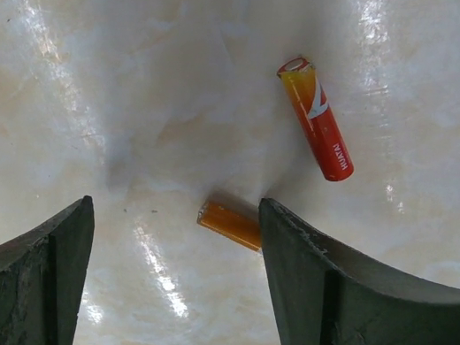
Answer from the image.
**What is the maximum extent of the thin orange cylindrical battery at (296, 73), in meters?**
Estimated 0.044m.

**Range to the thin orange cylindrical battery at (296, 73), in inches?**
Maybe 4.4in.

